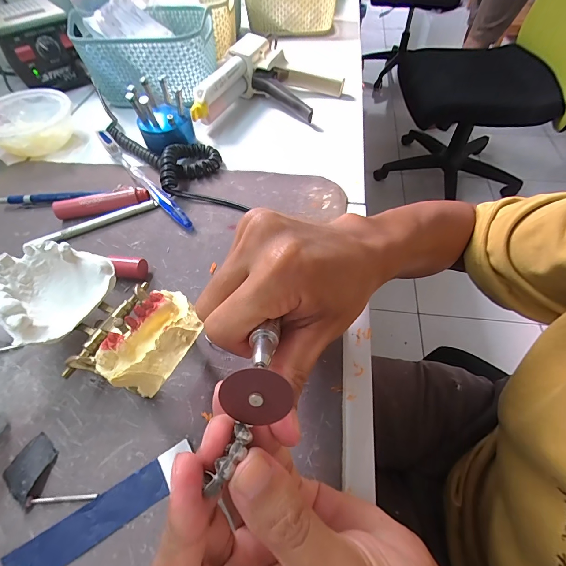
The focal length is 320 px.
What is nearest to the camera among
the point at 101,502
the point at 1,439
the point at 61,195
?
the point at 101,502

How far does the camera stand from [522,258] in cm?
28.5

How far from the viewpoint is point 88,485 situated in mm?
186

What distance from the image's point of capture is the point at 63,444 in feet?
0.651

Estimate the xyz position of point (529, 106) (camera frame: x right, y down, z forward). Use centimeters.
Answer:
(77.3, -55.5, 99.9)

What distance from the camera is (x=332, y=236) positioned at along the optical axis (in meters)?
0.172

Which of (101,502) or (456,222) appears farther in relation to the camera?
(456,222)

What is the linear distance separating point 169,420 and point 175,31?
501 mm

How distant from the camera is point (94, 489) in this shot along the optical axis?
18.4cm

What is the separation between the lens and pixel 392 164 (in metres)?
1.426

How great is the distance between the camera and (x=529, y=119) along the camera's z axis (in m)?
1.012

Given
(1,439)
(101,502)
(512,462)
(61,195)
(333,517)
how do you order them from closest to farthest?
(333,517), (101,502), (1,439), (512,462), (61,195)

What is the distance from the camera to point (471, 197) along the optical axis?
1410 millimetres

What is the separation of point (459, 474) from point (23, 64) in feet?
2.477

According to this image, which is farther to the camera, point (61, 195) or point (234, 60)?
point (234, 60)

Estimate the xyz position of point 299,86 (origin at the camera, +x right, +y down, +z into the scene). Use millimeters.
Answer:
(23, -272, 441)

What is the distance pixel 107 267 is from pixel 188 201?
12.6 cm

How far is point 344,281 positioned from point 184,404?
0.135m

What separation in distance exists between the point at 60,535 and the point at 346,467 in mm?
161

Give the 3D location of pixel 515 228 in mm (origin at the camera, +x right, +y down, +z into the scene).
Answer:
(211, -49, 290)

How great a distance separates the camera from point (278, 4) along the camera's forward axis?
20.90 inches

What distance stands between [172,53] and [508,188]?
1.484m

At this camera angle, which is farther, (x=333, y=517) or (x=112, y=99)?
(x=112, y=99)
